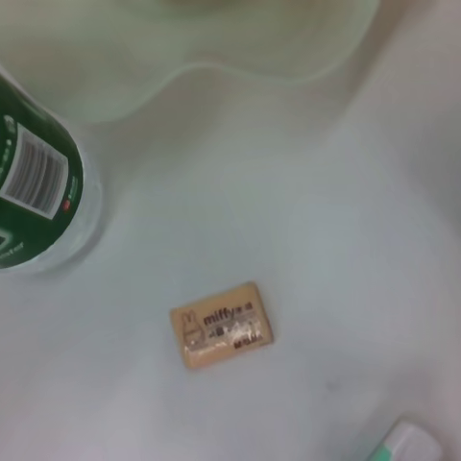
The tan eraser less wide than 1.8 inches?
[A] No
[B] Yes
B
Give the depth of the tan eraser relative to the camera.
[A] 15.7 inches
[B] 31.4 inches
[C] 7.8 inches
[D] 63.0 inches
C
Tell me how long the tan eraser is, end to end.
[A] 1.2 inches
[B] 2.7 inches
A
